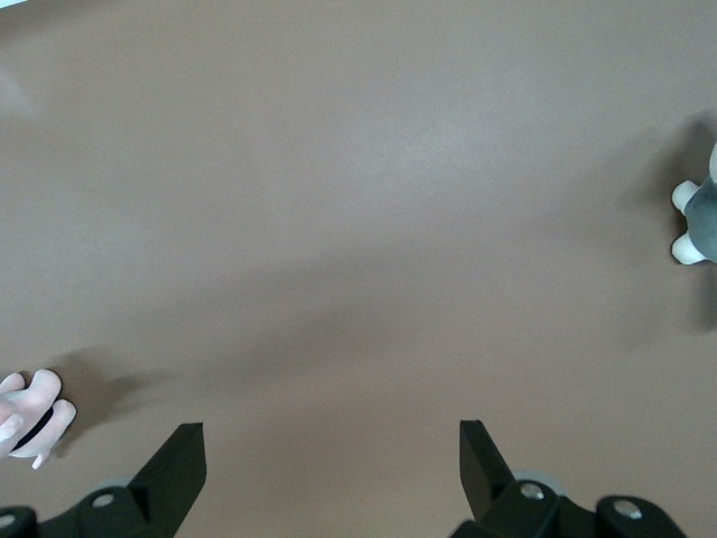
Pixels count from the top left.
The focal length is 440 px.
**Question:** distance from camera to the grey plush?
**Answer:** 53.5 cm.

**Question:** What distance separates pixel (667, 314) from the camera?
**Answer:** 61.0 cm.

**Question:** Is the gap between the camera and pixel (106, 465) smaller than 140 cm? (Y/N)
**Answer:** Y.

